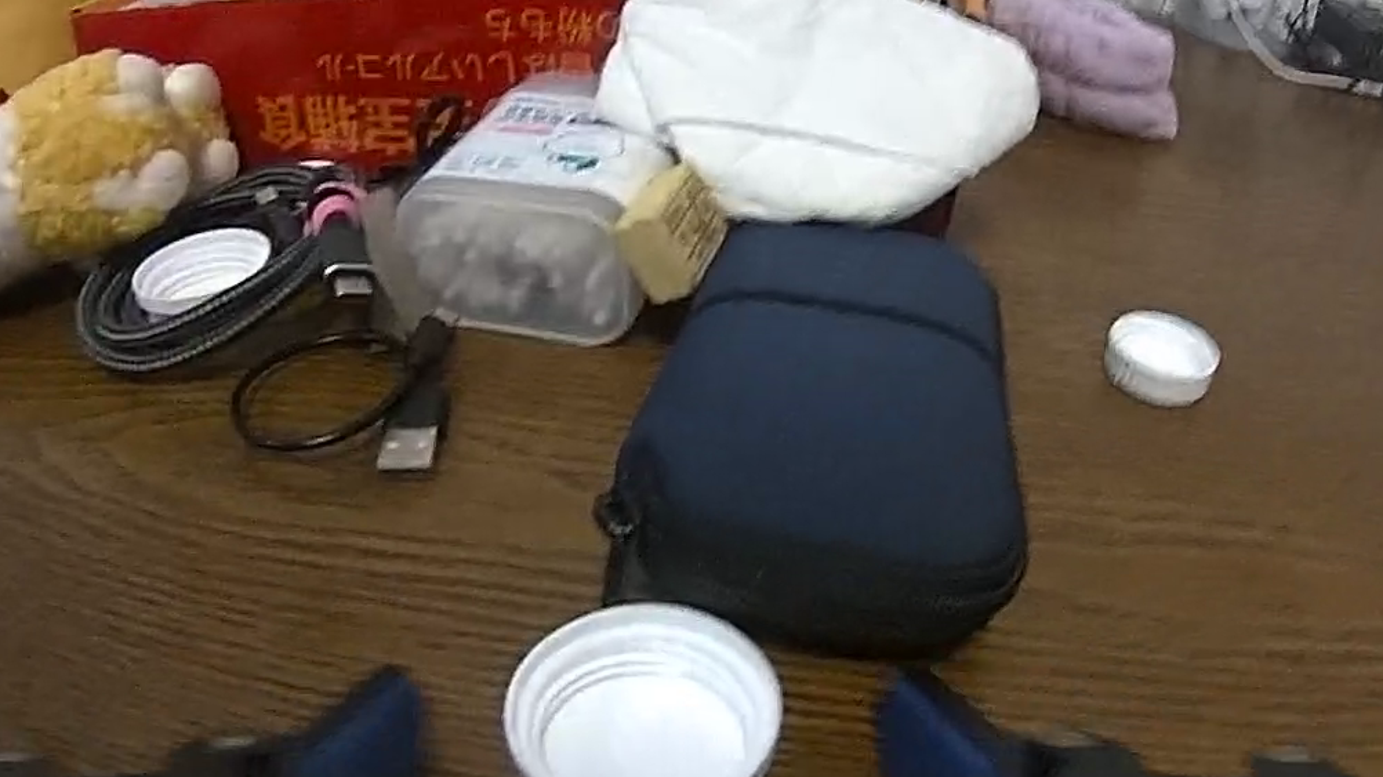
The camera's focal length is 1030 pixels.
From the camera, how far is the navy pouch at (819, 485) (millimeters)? Its depth is about 163 mm.
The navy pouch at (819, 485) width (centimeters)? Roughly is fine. 7 cm
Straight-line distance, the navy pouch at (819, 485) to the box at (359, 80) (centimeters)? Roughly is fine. About 24 cm, straight-line.
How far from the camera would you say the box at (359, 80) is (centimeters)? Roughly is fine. Its depth is about 32 cm.
